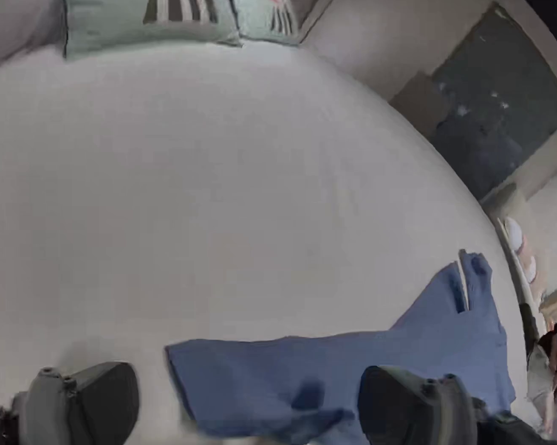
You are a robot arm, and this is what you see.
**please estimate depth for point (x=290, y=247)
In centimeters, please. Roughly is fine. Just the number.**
18

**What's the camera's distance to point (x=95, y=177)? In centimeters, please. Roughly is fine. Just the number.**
14

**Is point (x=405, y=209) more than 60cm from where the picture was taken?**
No

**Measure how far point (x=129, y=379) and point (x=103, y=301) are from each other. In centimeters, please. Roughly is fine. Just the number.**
5

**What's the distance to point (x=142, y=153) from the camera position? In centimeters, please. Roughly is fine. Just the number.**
17

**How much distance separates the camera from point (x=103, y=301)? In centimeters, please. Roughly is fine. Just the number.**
10

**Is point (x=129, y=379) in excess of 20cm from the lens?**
No

